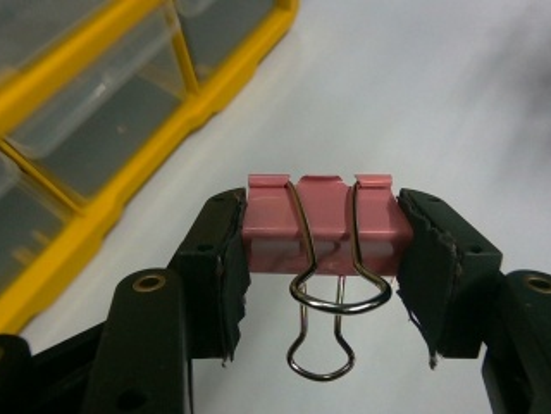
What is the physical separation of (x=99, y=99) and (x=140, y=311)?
0.17 meters

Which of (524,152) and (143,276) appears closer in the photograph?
(143,276)

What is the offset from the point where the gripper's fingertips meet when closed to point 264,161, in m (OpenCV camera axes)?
(-0.022, -0.043, 0.177)

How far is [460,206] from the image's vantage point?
0.27 metres

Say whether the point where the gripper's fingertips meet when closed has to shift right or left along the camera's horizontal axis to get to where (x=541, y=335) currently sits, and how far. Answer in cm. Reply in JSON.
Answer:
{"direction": "right", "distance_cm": 2.7}

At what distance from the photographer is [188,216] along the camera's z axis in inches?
10.68

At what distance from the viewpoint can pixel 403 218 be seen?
96mm

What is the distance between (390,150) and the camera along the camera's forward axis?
292 millimetres

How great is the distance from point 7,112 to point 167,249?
0.407 ft

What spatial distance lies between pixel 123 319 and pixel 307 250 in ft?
0.14

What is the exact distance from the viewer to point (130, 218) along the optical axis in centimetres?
27.1

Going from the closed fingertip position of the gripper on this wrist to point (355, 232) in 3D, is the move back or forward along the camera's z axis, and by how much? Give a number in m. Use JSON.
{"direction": "back", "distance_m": 0.022}

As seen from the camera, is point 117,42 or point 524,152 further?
point 524,152

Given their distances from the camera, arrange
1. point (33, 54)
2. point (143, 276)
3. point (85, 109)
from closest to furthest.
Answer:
point (143, 276)
point (33, 54)
point (85, 109)

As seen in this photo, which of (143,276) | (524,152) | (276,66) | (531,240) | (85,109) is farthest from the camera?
(276,66)

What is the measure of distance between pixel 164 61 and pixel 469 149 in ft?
0.77

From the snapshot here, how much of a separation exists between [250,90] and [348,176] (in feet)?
0.38

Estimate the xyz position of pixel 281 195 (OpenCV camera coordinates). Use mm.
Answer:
(2, -3, 104)

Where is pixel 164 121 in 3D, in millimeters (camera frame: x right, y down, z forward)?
(-81, -62, 276)

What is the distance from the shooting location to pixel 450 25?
1.157ft

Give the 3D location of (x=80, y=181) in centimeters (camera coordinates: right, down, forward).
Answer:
(-12.0, -1.5, 23.3)

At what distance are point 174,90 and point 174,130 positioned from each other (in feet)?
0.09

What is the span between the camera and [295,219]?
95 mm

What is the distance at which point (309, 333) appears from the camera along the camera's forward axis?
0.23 meters

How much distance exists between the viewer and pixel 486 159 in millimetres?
286

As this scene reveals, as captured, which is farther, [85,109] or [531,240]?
[531,240]

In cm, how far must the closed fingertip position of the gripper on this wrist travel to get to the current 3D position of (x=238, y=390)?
15.2
